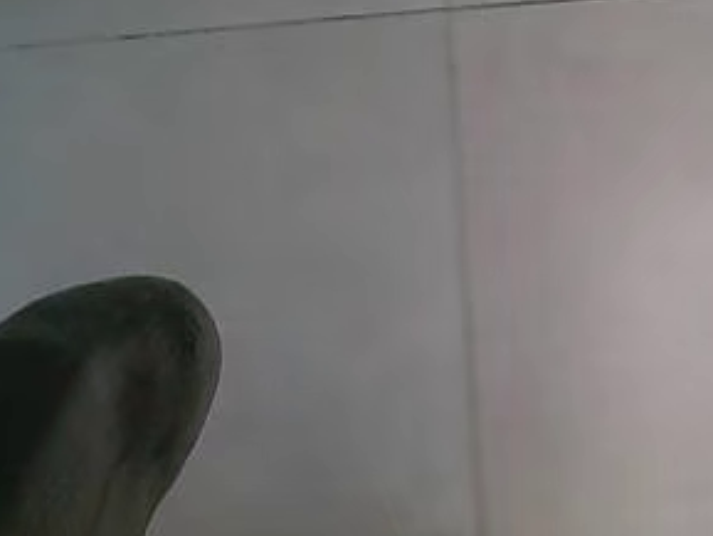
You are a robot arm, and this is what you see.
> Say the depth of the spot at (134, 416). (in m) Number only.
0.086
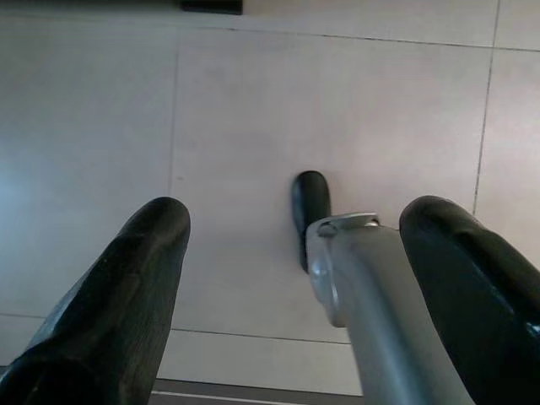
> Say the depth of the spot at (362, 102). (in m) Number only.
0.603
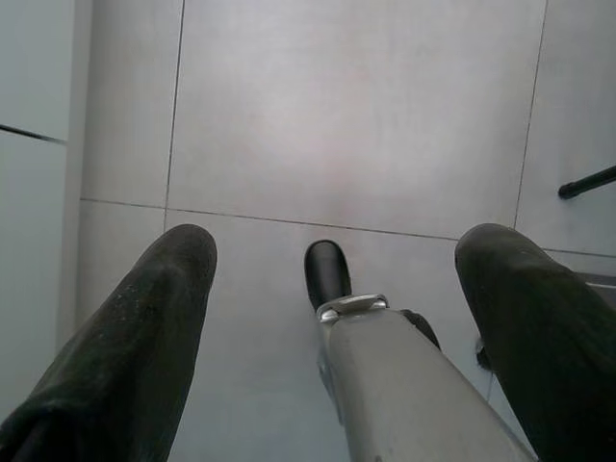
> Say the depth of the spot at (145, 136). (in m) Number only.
0.621
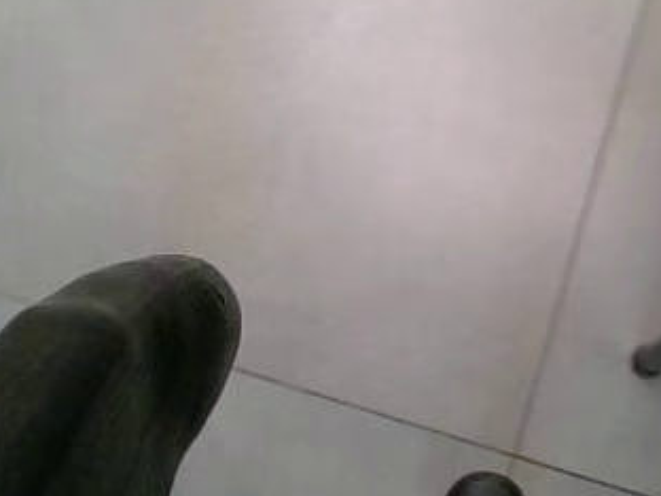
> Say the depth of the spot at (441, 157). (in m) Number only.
0.648
